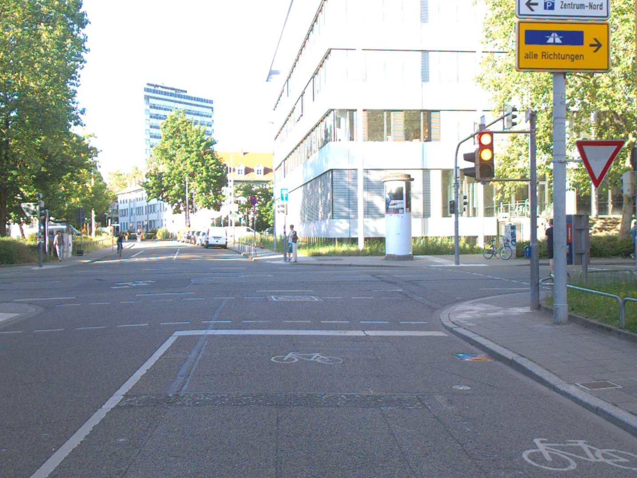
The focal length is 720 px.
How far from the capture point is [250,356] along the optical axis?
903cm

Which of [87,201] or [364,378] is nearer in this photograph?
[364,378]

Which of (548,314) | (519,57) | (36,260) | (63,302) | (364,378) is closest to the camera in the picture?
(364,378)

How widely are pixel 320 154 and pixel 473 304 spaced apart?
37.2 metres

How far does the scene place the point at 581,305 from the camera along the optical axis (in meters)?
11.7

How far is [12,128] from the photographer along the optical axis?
3794cm

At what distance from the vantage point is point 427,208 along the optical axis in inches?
1888

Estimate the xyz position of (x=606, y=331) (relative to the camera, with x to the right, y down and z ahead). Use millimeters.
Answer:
(4095, 1251, 10296)

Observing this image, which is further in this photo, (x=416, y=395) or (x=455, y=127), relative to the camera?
(x=455, y=127)

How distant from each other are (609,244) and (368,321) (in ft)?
89.4

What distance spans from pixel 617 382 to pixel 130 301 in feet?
38.8

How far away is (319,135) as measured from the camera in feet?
174

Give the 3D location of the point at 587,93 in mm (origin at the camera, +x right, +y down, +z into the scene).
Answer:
(13990, -7195, 37480)

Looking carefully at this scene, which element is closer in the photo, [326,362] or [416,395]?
[416,395]

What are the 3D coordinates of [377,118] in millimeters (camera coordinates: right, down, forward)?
(4303, -8314, 52367)

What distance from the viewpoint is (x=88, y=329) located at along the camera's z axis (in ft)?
40.0

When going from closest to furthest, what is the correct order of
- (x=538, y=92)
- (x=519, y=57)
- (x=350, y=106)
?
(x=519, y=57) < (x=538, y=92) < (x=350, y=106)

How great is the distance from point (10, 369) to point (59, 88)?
26.5m

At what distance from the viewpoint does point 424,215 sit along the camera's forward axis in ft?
157

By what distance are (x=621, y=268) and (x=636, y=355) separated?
898 cm

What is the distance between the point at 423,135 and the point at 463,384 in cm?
4158

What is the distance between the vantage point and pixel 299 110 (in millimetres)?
65381

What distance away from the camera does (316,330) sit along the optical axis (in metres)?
11.4
